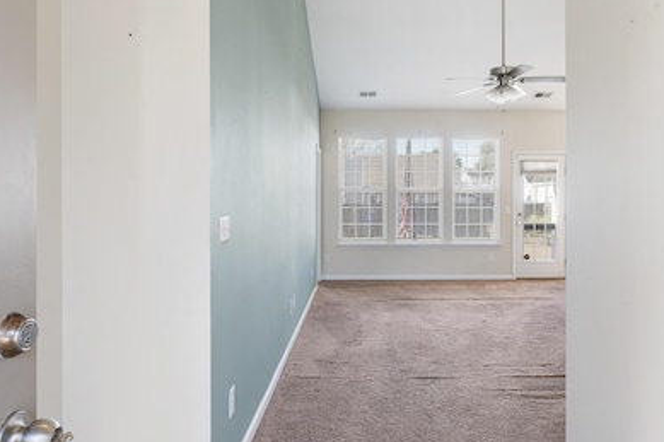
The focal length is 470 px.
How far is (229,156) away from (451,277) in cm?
593

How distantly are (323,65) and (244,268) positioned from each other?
4259 mm

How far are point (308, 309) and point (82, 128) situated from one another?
385 cm

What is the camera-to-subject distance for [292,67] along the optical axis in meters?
4.03

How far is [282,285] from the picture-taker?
3.59 m

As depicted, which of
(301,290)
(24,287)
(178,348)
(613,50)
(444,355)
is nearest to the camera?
(24,287)

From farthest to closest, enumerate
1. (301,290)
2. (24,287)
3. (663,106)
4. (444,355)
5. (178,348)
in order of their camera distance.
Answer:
1. (301,290)
2. (444,355)
3. (178,348)
4. (663,106)
5. (24,287)

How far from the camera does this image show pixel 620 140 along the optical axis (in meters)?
1.57

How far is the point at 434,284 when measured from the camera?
7085 mm

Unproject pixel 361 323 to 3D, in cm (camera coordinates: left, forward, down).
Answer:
(-31, 485, 104)

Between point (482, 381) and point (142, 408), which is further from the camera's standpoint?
point (482, 381)

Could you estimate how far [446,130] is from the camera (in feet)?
24.3

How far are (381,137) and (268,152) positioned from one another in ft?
15.4

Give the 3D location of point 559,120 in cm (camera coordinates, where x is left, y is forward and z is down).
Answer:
(-362, 719, -160)

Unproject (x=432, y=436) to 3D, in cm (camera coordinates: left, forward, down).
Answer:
(-54, 248, 113)

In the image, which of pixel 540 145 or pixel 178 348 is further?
pixel 540 145

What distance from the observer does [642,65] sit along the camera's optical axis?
4.69 ft

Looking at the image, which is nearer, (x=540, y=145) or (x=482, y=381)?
(x=482, y=381)

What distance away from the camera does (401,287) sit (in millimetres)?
6817

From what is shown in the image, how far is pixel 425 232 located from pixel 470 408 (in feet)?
16.0

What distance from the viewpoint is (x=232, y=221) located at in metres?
2.19

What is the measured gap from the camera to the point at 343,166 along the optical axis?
7532mm

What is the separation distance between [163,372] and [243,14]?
1654 mm
